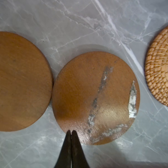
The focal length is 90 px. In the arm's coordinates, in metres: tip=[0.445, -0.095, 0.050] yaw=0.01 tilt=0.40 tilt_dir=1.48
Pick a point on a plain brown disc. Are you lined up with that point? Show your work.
Plain brown disc: at (3, 81)
Going straight down, the gripper lands at: (70, 124)
Offset right in the picture ≈ -0.077 m
Offset up in the picture ≈ 0.051 m
Picture right, in the arm's axes = (cos(yaw), sin(yaw)) = (cos(0.01), sin(0.01)) = (1.000, 0.010)
Picture up, in the arm's axes = (-sin(yaw), cos(yaw)) = (-0.010, 1.000)
Move = offset right * picture right + offset up * picture up = -0.077 * (1.000, 0.010) + 0.051 * (-0.010, 1.000) = (-0.078, 0.050) m
Target = tip + move = (0.445, -0.095) + (-0.078, 0.050) = (0.367, -0.045) m
Length of the move = sqrt((-0.078)^2 + 0.050^2) = 0.093 m
Lined up (within 0.02 m)? 0.093 >= 0.02, so no
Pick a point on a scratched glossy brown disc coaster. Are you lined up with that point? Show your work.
Scratched glossy brown disc coaster: at (95, 97)
Going straight down, the gripper lands at: (70, 124)
Offset right in the picture ≈ 0.031 m
Offset up in the picture ≈ 0.032 m
Picture right, in the arm's axes = (cos(yaw), sin(yaw)) = (cos(0.01), sin(0.01)) = (1.000, 0.010)
Picture up, in the arm's axes = (-sin(yaw), cos(yaw)) = (-0.010, 1.000)
Move = offset right * picture right + offset up * picture up = 0.031 * (1.000, 0.010) + 0.032 * (-0.010, 1.000) = (0.031, 0.032) m
Target = tip + move = (0.445, -0.095) + (0.031, 0.032) = (0.476, -0.063) m
Length of the move = sqrt(0.031^2 + 0.032^2) = 0.045 m
Lined up (within 0.02 m)? 0.045 >= 0.02, so no
